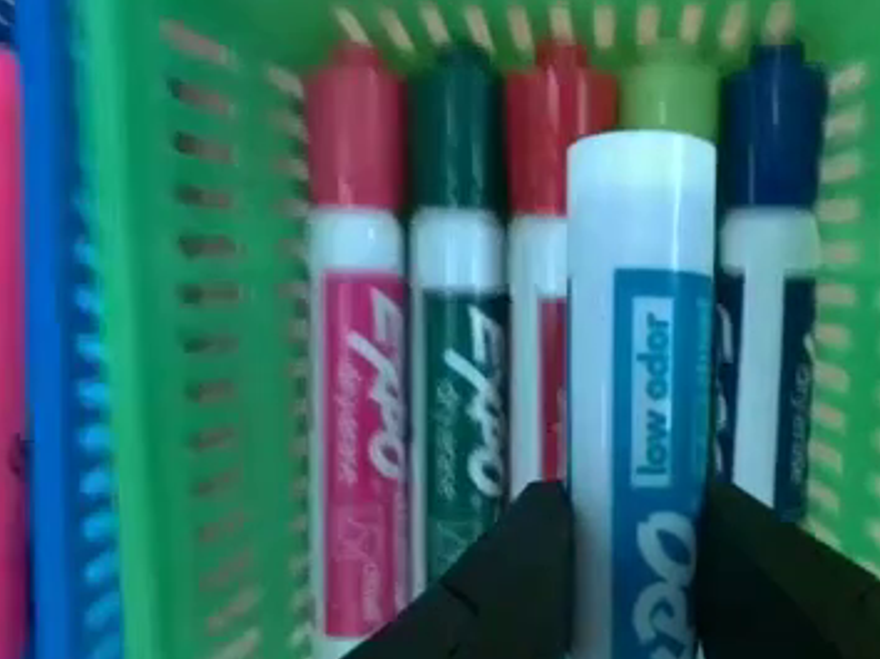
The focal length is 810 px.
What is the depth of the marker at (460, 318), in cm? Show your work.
True size ≈ 1.6 cm
Edge pixels: (413, 319), (505, 318)
Apparent size = √((505 − 413)² + (319 − 318)²) = 92 px
Distance = focal length × true size / apparent size = 810 × 1.6 / 92 = 14.1 cm
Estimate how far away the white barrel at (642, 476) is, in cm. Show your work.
True size ≈ 1.5 cm
Edge pixels: (570, 476), (704, 476)
Apparent size = 704 − 570 = 134 px
Distance = focal length × true size / apparent size = 810 × 1.5 / 134 = 9.1 cm
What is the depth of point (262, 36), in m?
0.125
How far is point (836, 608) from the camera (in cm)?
6.9
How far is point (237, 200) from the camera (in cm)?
12.5
